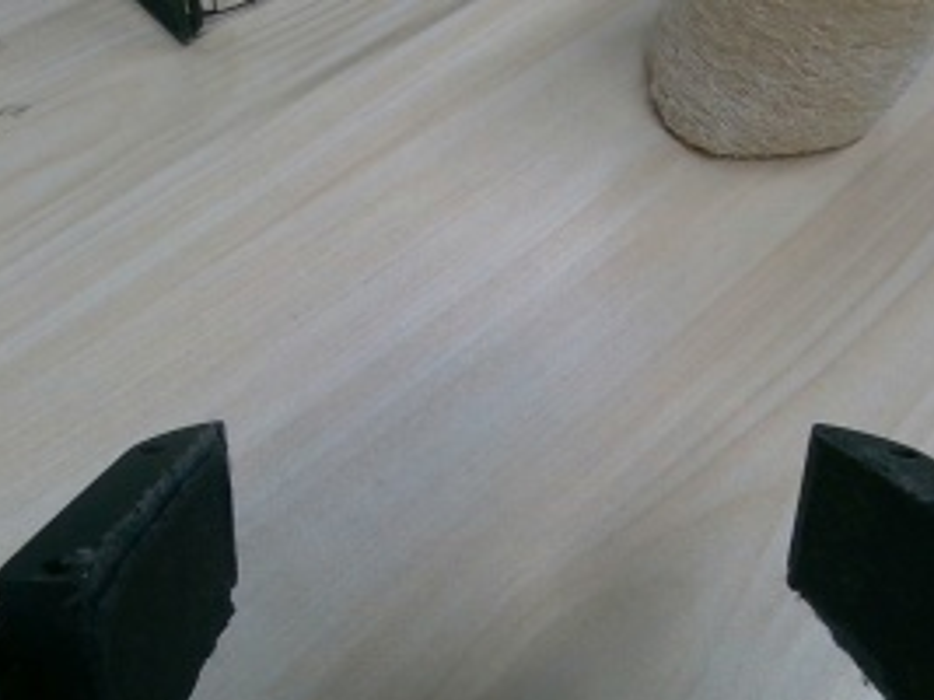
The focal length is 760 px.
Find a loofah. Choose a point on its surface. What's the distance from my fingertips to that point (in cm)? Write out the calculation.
Where the fingertips would meet: at (512, 470), depth ≈ 11.4 cm
Loofah: at (778, 75), depth ≈ 16.7 cm
Ahead = object depth - fingertip depth = 16.7 - 11.4 = 5.3 cm
Right of the fingertips ≈ 6.3 cm
Down from the fingertips ≈ -8.4 cm
Straight-line distance = sqrt(ahead^2 + right^2 + down^2) = sqrt(5.3^2 + 6.3^2 + (-8.4)^2) = 11.8 cm
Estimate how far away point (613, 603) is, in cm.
14.2
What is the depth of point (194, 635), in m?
0.086
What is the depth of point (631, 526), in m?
0.149
